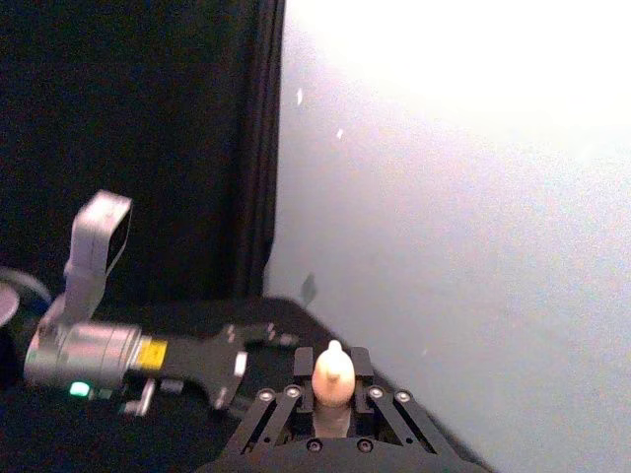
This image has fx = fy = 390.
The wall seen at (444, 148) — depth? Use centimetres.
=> 51.2 cm, roughly.
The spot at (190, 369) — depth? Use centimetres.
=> 33.5 cm, roughly.
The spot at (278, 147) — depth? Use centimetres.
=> 95.6 cm, roughly.
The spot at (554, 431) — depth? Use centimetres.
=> 39.0 cm, roughly.
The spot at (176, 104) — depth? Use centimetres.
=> 86.4 cm, roughly.
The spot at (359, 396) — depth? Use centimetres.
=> 13.6 cm, roughly.
